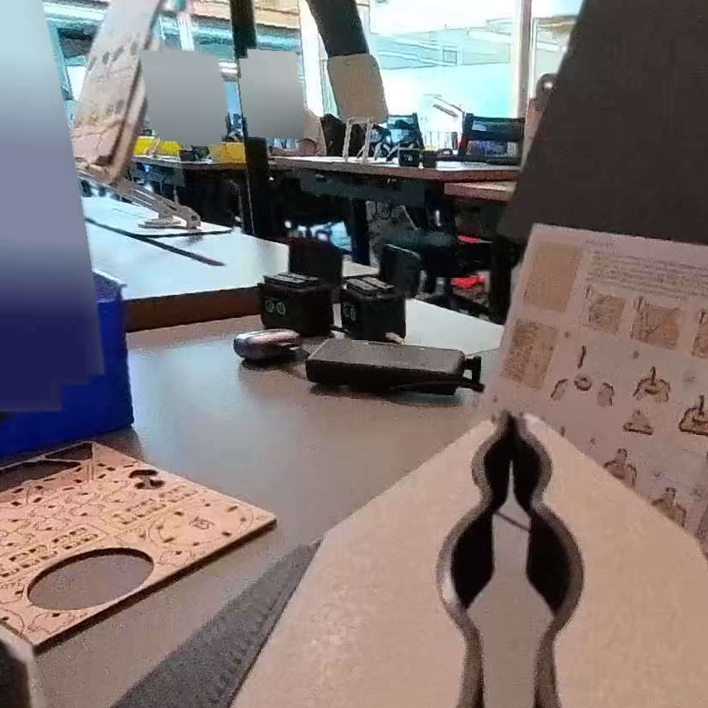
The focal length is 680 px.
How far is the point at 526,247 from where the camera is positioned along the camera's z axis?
0.436m

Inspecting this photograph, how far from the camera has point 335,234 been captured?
4.312 m

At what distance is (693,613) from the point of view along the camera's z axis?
7.3 centimetres

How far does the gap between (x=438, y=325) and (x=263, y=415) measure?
1.046 feet

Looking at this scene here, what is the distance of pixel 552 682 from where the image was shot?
2.66 inches

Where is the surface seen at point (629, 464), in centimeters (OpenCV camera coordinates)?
(14.0, 5.6, 32.6)

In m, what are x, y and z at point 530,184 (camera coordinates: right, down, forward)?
(0.115, -0.105, 0.447)

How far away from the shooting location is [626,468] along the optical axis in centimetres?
32.7

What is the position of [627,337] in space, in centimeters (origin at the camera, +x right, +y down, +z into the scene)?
(14.3, -0.9, 34.5)

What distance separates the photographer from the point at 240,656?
78mm

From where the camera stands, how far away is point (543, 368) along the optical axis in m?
0.394

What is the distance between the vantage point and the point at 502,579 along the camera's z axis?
32.8 centimetres

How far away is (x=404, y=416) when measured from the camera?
0.552 meters
